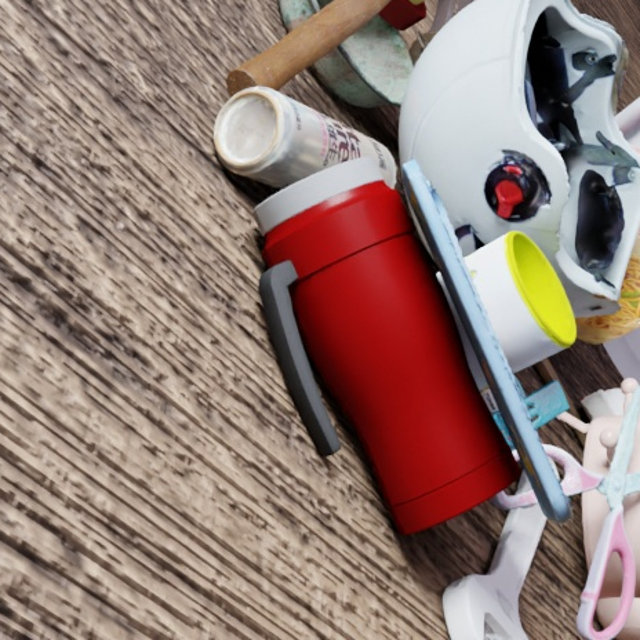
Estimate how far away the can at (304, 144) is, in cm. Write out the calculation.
Edges: (215, 118), (395, 181)
True size across the view ≈ 11.8 cm
Apparent size = √((395 − 215)² + (181 − 118)²) = 191 px
Focal length ≈ 1270 px
Depth = focal length × true size ÷ apparent size = 1270 × 11.8 ÷ 191 = 78.5 cm
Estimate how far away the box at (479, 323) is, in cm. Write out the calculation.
Edges: (406, 160), (560, 520)
True size across the view ≈ 22.1 cm
Apparent size = √((560 − 406)² + (520 − 160)²) = 392 px
Depth = focal length × true size ÷ apparent size = 1270 × 22.1 ÷ 392 = 71.6 cm
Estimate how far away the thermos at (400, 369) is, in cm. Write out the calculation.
Edges: (298, 181), (441, 523)
True size across the view ≈ 20.7 cm
Apparent size = √((441 − 298)² + (523 − 181)²) = 371 px
Depth = focal length × true size ÷ apparent size = 1270 × 20.7 ÷ 371 = 70.9 cm
